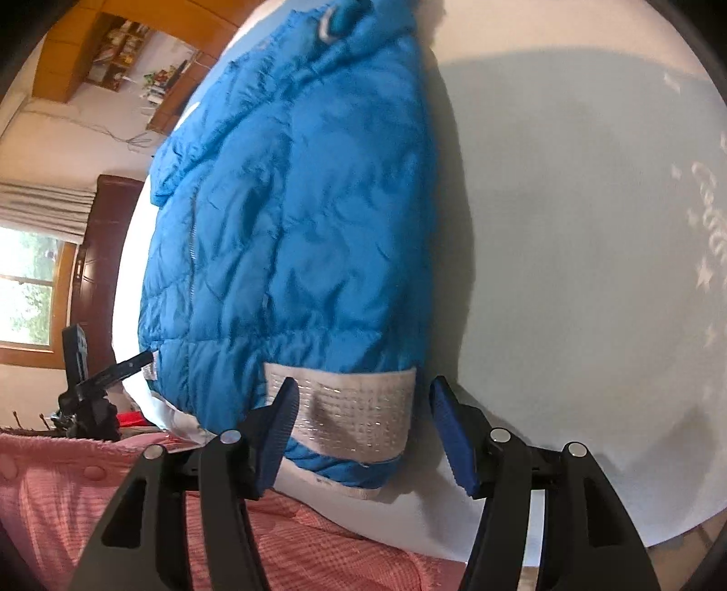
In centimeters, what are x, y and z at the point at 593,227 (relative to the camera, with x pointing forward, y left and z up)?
(8.9, -10.2, 3.5)

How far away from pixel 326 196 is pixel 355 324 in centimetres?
6.9

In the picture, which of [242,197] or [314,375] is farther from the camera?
[242,197]

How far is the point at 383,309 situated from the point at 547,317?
0.070 meters

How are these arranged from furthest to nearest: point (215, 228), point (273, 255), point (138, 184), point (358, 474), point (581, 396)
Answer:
point (138, 184) > point (215, 228) > point (273, 255) > point (358, 474) > point (581, 396)

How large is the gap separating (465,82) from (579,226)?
116 millimetres

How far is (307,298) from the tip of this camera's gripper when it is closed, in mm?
49

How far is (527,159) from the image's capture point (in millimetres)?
107

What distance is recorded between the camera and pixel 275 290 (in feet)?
0.473

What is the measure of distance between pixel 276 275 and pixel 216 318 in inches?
2.55

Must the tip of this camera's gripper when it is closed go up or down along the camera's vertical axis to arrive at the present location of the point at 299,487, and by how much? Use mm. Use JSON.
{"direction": "down", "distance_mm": 89}

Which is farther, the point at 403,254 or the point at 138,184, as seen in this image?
the point at 138,184

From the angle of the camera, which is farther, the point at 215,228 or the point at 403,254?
the point at 215,228

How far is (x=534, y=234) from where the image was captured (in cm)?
10.4

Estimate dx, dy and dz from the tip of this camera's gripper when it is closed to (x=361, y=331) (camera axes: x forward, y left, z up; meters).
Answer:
(-0.014, 0.002, 0.026)

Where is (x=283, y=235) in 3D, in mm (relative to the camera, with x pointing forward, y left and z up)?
(152, 46, 41)

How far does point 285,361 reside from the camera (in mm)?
137

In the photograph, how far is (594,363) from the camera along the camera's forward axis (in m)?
0.085

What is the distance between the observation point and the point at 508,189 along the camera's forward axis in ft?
0.366

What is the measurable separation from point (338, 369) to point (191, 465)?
71mm

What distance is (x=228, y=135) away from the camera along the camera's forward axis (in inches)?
8.63

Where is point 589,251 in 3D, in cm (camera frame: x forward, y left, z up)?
(9.0, -9.8, 2.4)

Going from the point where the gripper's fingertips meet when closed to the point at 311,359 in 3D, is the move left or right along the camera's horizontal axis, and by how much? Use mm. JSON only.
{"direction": "left", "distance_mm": 25}

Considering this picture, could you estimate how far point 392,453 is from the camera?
11.3cm

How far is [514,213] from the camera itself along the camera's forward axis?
0.360 feet

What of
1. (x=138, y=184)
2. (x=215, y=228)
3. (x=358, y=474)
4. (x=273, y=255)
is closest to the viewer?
(x=358, y=474)

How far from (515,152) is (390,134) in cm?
6.5
